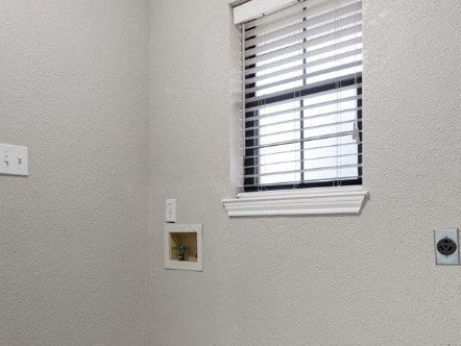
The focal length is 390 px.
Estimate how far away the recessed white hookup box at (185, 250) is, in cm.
193.1
